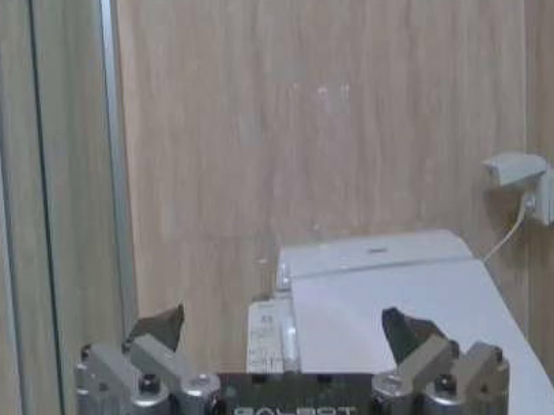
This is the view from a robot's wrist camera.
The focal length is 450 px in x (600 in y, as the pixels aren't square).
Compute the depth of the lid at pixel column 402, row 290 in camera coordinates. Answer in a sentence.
The camera sees the lid at pixel column 402, row 290 at a depth of 78.0 centimeters.
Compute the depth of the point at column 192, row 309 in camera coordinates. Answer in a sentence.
The camera sees the point at column 192, row 309 at a depth of 109.1 centimeters.
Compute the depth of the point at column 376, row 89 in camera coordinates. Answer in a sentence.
The camera sees the point at column 376, row 89 at a depth of 108.6 centimeters.
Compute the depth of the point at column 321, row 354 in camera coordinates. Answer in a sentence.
The camera sees the point at column 321, row 354 at a depth of 67.7 centimeters.
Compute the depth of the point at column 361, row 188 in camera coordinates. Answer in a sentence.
The camera sees the point at column 361, row 188 at a depth of 110.4 centimeters.
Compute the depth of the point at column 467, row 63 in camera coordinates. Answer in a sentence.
The camera sees the point at column 467, row 63 at a depth of 109.2 centimeters.
